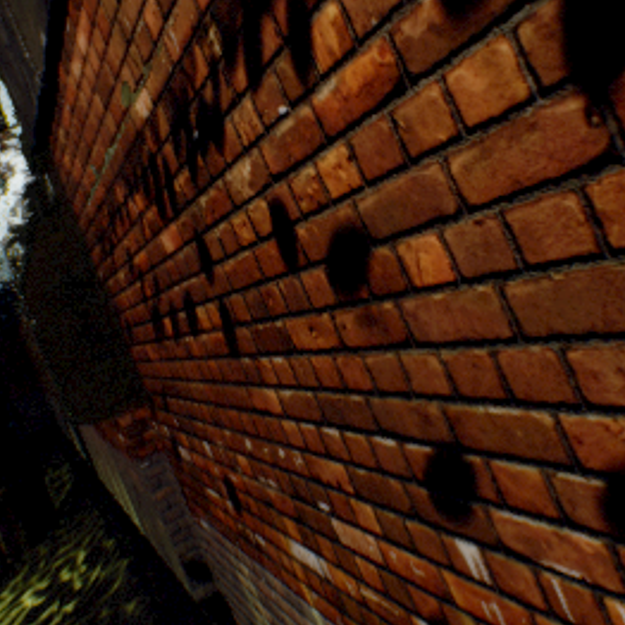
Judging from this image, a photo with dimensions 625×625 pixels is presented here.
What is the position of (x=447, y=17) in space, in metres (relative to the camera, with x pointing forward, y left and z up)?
(0.94, -0.17, 0.38)

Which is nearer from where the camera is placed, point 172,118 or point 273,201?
point 273,201

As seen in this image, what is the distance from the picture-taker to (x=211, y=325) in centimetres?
264

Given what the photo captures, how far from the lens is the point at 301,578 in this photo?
295cm

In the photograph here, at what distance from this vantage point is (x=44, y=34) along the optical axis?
2852 millimetres

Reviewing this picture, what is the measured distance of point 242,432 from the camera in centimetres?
287

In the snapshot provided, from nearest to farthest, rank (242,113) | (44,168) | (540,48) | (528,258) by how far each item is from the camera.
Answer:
(540,48) < (528,258) < (242,113) < (44,168)

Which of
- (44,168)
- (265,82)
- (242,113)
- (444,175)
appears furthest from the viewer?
(44,168)

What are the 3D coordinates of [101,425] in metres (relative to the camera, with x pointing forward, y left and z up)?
(9.04, 2.46, -1.25)

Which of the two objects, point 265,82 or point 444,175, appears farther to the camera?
point 265,82

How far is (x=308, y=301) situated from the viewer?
175 centimetres

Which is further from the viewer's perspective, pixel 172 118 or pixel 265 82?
pixel 172 118

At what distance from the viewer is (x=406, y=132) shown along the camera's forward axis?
112 cm

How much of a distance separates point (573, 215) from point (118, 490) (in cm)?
1067

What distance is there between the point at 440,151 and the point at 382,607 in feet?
4.99

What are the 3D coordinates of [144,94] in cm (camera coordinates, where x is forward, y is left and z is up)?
(223, 51, 67)

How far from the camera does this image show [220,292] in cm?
237

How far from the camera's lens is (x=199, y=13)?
1616 mm

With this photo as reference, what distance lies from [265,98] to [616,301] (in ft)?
2.81

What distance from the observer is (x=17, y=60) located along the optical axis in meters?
3.51

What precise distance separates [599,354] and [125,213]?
2.52 meters

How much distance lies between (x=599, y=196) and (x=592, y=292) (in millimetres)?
132

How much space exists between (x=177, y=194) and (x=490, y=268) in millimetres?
1460
